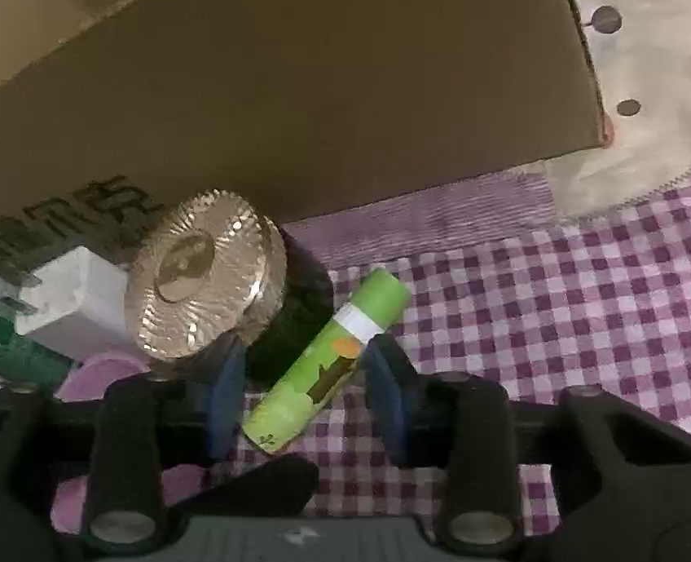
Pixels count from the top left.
**Question:** Tell me the distance between the camera and the surface at [226, 45].
**Answer:** Measured from the camera, the surface at [226, 45] is 0.146 m away.

**Question:** camera to the surface at [614, 66] distance pls
**Answer:** The surface at [614, 66] is at a depth of 0.186 m.

**Question:** Please tell me the depth of the surface at [107, 300] as seen from the camera.
**Answer:** The distance from the camera to the surface at [107, 300] is 0.206 m.

**Question:** The surface at [357, 322] — depth?
**Answer:** From where the picture was taken, the surface at [357, 322] is about 0.177 m away.

**Question:** What's the camera's distance to the surface at [59, 285]?
**Answer:** The estimated depth of the surface at [59, 285] from the camera is 0.205 m.

**Question:** Which one's nearer, the surface at [116, 311] or the surface at [596, 384]?
**Answer:** Between the surface at [596, 384] and the surface at [116, 311], the nearer to the camera turns out to be the surface at [596, 384].

